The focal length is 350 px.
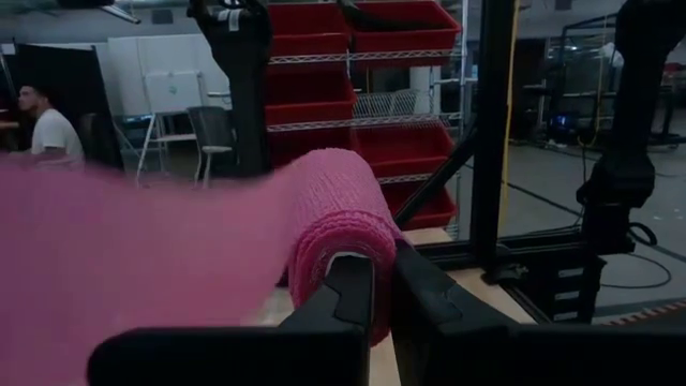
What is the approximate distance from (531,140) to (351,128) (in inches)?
175.32

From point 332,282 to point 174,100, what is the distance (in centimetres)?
494.8

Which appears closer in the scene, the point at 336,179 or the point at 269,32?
the point at 336,179

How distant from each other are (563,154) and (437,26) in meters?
4.132

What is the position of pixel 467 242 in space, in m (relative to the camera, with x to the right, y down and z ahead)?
(0.226, 0.086, 0.640)

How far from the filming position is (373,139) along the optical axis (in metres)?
2.054

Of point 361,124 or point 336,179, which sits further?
point 361,124

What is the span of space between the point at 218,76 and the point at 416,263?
15.869ft

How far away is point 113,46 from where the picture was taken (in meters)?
4.131

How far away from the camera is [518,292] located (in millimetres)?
518

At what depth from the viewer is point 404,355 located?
0.080 meters

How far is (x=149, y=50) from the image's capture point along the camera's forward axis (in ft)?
13.778

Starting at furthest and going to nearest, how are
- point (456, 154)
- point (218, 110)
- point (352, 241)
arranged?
point (218, 110), point (456, 154), point (352, 241)

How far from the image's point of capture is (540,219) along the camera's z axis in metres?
2.796

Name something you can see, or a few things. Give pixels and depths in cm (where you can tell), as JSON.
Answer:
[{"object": "loose strip", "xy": [130, 269]}, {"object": "person", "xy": [48, 129]}, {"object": "small roll", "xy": [341, 219], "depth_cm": 9.1}]

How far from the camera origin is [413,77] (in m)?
2.349

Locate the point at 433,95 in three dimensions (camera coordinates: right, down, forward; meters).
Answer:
(0.584, -0.662, 2.292)

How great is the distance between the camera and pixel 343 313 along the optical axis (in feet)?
0.202
